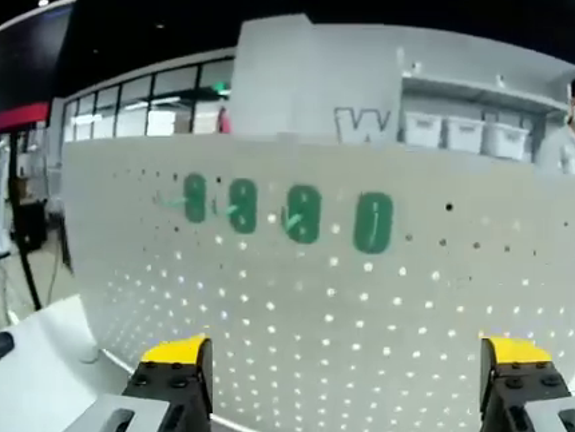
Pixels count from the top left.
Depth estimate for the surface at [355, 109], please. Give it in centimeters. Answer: About 255 cm
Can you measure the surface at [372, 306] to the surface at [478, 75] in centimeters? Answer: About 287 cm
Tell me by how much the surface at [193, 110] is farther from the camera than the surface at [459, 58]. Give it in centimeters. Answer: About 179 cm
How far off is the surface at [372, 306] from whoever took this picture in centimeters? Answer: About 21 cm
